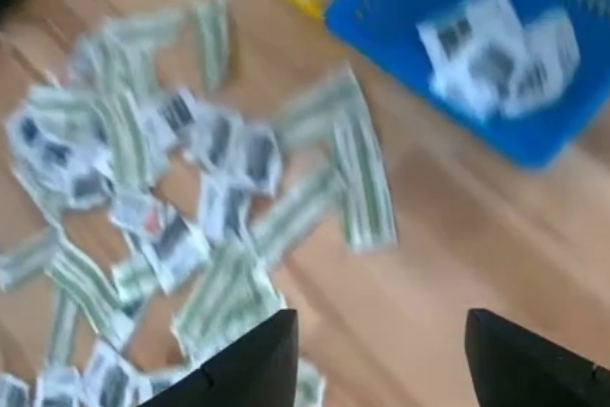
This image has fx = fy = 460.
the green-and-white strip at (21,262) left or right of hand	Left
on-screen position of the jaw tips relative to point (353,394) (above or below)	Above
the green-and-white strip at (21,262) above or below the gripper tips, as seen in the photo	Above
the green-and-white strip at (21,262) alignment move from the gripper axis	31 cm left and 10 cm down
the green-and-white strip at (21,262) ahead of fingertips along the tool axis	29 cm
